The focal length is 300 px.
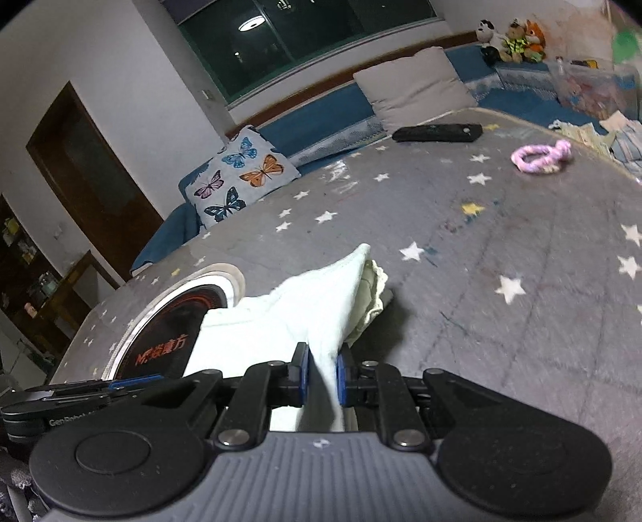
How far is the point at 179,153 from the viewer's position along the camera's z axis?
6.060ft

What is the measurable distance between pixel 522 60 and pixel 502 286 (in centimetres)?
184.9

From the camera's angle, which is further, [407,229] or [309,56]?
[309,56]

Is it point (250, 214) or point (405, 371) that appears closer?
point (405, 371)

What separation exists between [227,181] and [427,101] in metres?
1.226

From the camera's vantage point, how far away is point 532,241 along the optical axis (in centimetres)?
18.6

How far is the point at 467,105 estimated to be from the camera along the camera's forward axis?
4.363 ft

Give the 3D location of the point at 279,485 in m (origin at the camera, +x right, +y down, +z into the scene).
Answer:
(-0.007, 0.037, 0.044)

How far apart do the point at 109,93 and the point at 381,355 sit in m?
2.472

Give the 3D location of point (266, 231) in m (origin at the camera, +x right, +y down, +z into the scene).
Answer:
(-0.081, -0.069, 0.437)

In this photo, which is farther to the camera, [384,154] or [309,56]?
[309,56]

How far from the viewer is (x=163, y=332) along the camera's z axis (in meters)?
0.377

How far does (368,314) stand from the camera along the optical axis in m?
0.163

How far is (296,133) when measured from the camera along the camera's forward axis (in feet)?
5.540

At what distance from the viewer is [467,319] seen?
0.175m

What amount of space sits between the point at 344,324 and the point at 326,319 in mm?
10

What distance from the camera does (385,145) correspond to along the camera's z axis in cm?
48.8

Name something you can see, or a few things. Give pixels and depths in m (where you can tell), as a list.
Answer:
- grey star-print table cover (502, 249): 0.198 m
- pink ring (540, 158)
- black remote (437, 133): 0.390 m
